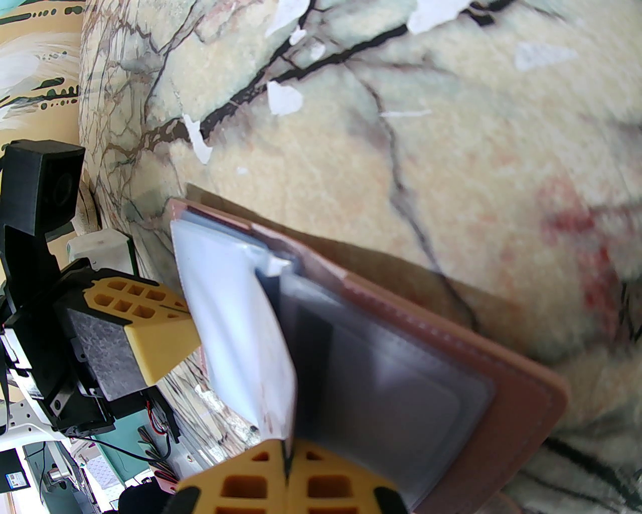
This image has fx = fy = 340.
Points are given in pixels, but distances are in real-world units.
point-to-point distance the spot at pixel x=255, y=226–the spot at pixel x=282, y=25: 6.6 centimetres
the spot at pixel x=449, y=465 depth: 6.8 centimetres
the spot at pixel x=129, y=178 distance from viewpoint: 23.0 centimetres
